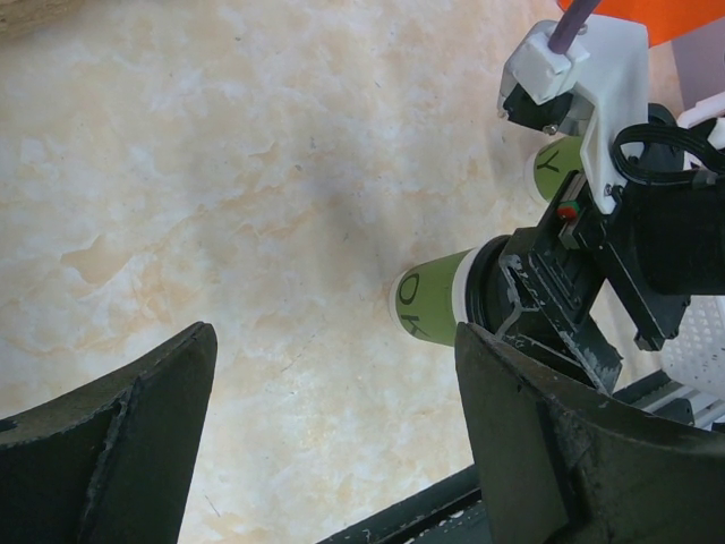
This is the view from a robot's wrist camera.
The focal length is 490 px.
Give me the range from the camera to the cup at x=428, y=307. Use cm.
37.2 centimetres
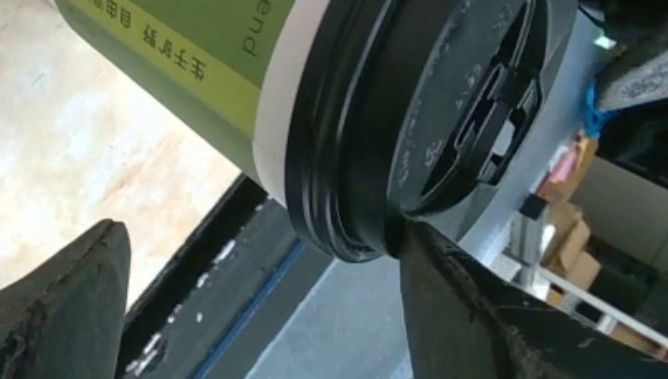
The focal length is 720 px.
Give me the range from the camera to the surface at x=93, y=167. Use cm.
24.9 centimetres
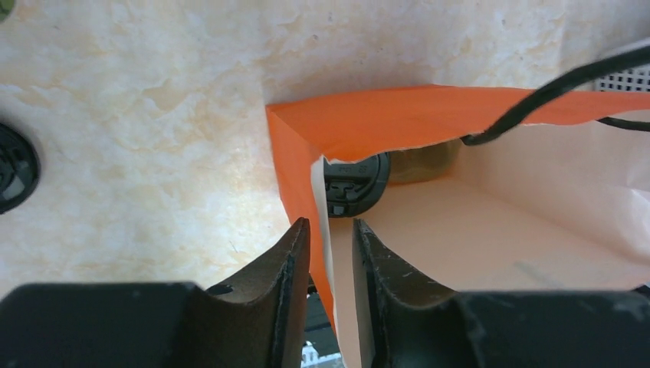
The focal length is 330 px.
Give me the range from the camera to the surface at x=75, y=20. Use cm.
29.5 centimetres
